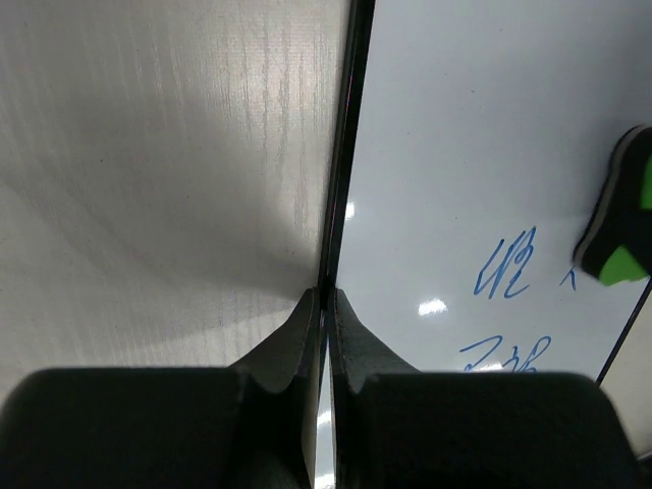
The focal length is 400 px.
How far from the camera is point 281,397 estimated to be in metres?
0.044

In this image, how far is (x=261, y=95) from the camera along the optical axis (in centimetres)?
11.4

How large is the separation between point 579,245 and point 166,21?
19.0 centimetres

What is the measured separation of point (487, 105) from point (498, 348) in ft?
0.423

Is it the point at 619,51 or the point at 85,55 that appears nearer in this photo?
the point at 85,55

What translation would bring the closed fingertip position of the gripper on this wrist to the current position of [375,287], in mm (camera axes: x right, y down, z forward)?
(21, -2, 10)

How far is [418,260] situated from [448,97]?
0.202 feet

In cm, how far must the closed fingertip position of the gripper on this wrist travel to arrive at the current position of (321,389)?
5.2

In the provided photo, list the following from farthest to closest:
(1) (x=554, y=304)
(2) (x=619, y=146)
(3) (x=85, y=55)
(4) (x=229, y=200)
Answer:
1. (1) (x=554, y=304)
2. (2) (x=619, y=146)
3. (4) (x=229, y=200)
4. (3) (x=85, y=55)

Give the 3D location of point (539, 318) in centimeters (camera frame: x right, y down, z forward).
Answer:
(10.9, 3.5, 20.5)

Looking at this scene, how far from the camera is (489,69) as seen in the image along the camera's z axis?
0.128 metres

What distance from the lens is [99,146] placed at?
0.107 m

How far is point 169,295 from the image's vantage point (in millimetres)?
134

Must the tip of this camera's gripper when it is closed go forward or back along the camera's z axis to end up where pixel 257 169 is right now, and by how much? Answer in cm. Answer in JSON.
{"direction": "back", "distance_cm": 2.6}

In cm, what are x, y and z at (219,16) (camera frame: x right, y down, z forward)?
(-2.8, -6.0, 10.2)

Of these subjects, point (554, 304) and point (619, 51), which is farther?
point (554, 304)

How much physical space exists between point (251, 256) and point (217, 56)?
62 millimetres

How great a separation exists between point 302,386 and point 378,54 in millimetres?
96

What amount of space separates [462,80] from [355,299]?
86 mm

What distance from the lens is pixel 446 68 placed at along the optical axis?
124mm

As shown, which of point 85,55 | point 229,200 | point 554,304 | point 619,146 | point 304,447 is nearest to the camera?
point 304,447

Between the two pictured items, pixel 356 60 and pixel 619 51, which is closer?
pixel 356 60

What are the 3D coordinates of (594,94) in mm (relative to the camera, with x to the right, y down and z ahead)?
(100, -59, 148)

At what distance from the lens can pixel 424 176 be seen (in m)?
0.141

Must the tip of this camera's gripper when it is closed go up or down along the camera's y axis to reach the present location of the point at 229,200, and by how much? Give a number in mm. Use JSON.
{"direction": "up", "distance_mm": 33}

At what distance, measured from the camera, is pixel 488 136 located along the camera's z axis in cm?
14.1

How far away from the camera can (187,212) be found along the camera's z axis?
12.3 cm
